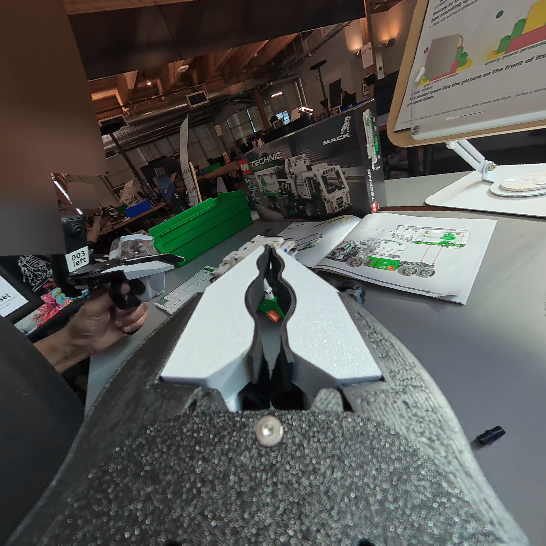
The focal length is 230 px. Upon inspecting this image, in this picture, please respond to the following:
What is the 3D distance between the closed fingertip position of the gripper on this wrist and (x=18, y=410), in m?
0.285

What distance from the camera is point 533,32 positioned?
0.784 ft

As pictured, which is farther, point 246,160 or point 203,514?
point 246,160

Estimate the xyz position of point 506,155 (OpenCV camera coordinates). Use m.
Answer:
(1.014, -0.511, 0.993)

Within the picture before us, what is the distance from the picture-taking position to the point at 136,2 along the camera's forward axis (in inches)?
119.16

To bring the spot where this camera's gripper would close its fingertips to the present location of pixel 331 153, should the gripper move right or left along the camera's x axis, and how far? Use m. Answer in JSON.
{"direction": "right", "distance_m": 0.109}

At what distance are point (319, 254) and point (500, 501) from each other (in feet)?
1.016

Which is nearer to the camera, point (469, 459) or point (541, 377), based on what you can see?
point (469, 459)

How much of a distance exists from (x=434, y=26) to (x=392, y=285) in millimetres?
377

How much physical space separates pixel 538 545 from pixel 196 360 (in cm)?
18.7

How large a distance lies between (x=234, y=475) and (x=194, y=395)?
22mm

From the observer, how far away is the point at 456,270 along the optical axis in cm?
26.5

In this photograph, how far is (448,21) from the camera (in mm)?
310

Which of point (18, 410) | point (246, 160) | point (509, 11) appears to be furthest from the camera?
point (246, 160)

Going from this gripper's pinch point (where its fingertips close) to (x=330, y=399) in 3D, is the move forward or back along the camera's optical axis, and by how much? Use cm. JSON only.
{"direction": "back", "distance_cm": 9.4}

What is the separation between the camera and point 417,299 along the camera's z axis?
9.98 inches

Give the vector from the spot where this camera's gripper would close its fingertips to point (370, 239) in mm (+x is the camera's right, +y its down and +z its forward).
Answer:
(154, -38, 207)

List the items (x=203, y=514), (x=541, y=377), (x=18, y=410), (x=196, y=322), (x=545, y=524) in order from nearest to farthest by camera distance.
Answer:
(x=203, y=514), (x=196, y=322), (x=545, y=524), (x=541, y=377), (x=18, y=410)

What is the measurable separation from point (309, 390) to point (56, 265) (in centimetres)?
42.0

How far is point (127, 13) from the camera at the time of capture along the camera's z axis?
120.52 inches

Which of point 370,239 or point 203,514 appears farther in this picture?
point 370,239

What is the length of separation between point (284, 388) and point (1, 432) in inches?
9.92

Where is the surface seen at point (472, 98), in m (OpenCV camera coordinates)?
(0.248, -0.217, 0.285)

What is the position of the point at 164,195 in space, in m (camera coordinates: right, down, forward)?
(-0.725, -0.516, 1.527)

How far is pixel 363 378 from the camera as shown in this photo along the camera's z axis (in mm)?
64

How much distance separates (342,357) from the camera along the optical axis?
69 millimetres

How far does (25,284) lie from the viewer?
582 millimetres
